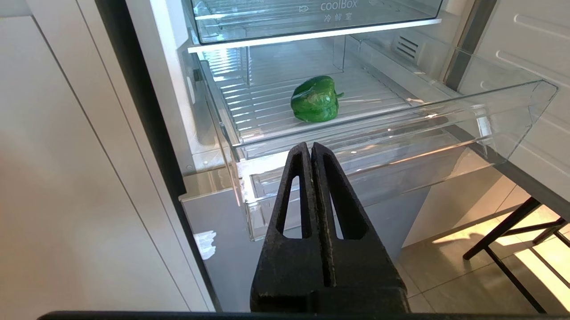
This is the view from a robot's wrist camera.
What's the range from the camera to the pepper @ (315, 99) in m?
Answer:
0.506 metres
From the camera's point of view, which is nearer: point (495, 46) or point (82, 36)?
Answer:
Point (82, 36)
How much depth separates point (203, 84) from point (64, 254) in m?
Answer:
0.121 metres
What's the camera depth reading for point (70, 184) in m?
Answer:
0.500 metres
